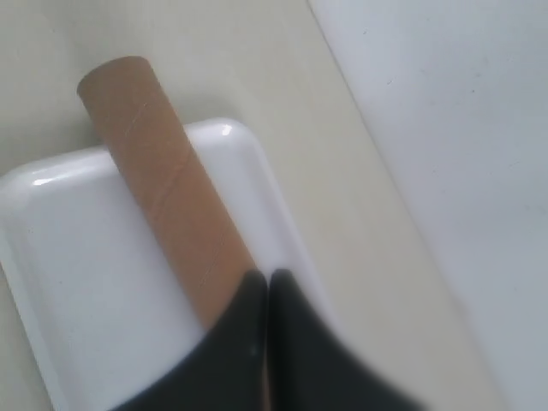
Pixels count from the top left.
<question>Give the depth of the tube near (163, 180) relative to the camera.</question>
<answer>24.5 centimeters</answer>
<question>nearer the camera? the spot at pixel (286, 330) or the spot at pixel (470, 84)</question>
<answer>the spot at pixel (286, 330)</answer>
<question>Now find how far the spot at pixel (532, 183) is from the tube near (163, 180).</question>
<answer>27.0 centimeters</answer>
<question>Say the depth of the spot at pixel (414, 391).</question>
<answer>36.5 centimeters</answer>
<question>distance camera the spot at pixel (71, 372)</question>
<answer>25.8 centimeters</answer>
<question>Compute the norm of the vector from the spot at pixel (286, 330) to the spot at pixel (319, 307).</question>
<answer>27.1 centimeters</answer>
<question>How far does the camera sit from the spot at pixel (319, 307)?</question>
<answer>34.4 centimeters</answer>
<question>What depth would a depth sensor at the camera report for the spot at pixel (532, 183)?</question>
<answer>32.1 centimeters</answer>
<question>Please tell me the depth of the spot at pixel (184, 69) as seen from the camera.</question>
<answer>36.2 centimeters</answer>
